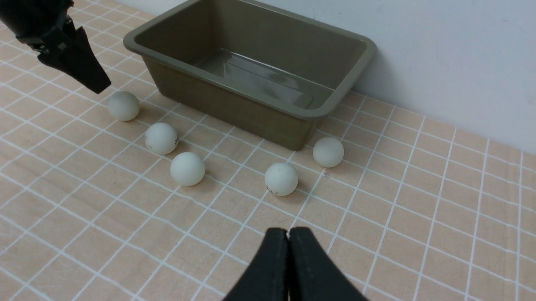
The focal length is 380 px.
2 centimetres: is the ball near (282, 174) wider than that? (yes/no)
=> yes
